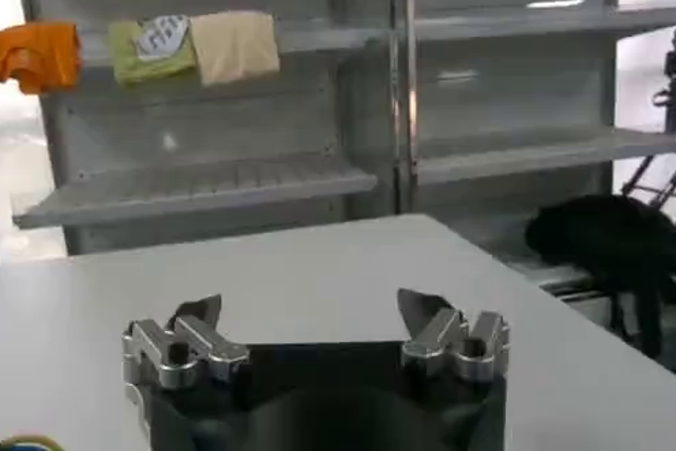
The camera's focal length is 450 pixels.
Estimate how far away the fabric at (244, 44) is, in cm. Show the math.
True size ≈ 18.5 cm
Edge pixels: (197, 52), (275, 39)
Size in the image = √((275 − 197)² + (52 − 39)²) = 79 px
Depth = focal length × true size / size in the image = 450 × 18.5 / 79 = 105.4 cm
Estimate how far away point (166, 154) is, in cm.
146.5
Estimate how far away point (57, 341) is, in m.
0.387
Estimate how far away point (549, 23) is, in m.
1.215
